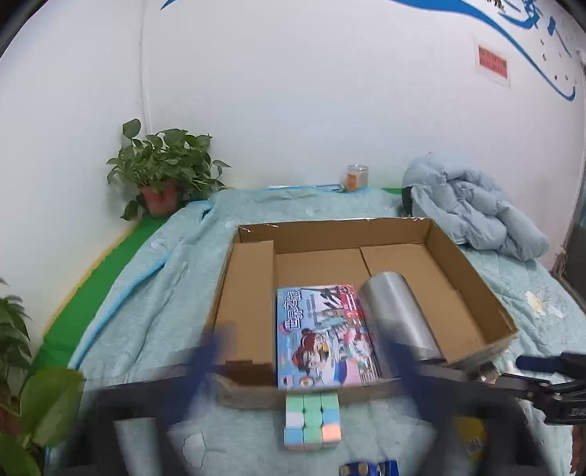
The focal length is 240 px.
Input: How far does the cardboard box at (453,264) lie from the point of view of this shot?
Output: 417 mm
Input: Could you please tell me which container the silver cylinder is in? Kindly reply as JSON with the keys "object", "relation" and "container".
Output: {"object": "silver cylinder", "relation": "in", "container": "open cardboard box"}
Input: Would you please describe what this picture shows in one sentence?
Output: An open cardboard box holding a colourful illustrated item and a silver cylinder sits on a pale blue-green cloth, with a pastel cube in front, leafy plants to the left, a crumpled grey-blue bundle of fabric behind, and dark gripper parts at the edge.
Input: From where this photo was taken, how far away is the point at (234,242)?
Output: 473 mm
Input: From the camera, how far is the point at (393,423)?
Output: 216 mm
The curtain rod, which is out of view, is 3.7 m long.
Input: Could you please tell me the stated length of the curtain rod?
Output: 3.7 m
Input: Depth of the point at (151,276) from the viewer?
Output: 467 mm
